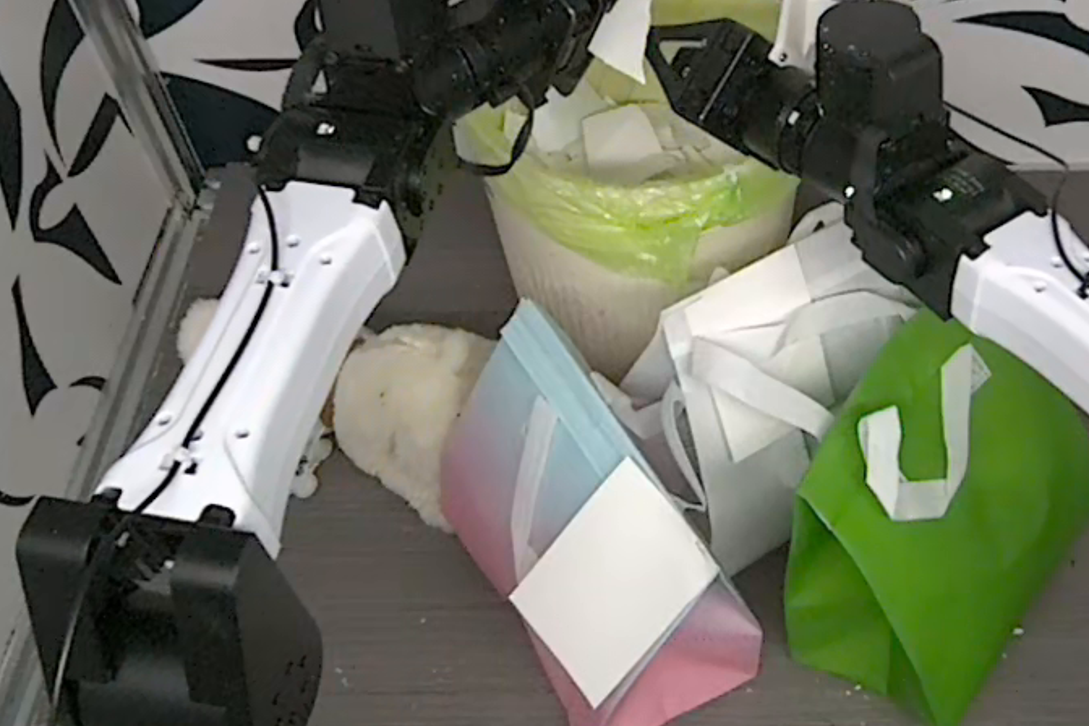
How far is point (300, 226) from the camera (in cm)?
57.1
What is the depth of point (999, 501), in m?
0.843
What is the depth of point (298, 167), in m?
0.594
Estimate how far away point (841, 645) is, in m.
0.877
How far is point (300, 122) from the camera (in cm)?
61.1
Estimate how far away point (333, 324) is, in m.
0.564
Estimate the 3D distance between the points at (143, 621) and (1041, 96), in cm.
97.7
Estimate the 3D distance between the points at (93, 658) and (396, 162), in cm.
25.3
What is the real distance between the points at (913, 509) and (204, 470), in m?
0.444
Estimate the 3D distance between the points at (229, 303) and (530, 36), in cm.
24.5
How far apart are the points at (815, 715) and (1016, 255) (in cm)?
42.3
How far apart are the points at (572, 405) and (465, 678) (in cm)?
26.0
